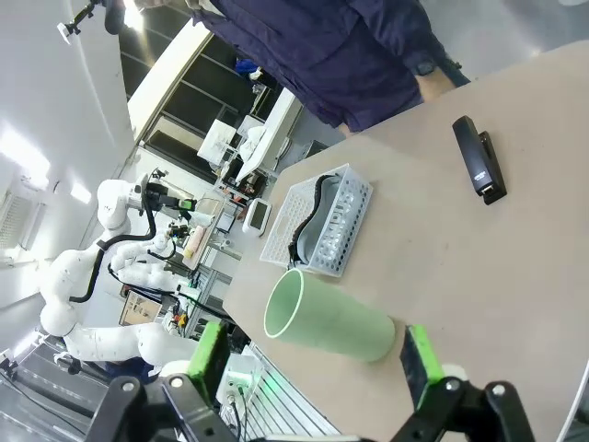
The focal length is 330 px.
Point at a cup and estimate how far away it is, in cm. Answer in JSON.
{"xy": [309, 313], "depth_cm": 35.6}
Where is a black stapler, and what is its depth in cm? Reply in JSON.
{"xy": [475, 145], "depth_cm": 36.5}
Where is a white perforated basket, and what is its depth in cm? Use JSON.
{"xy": [329, 257], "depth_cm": 59.7}
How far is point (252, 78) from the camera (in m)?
5.419
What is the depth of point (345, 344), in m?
0.388
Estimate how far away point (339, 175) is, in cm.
65.4
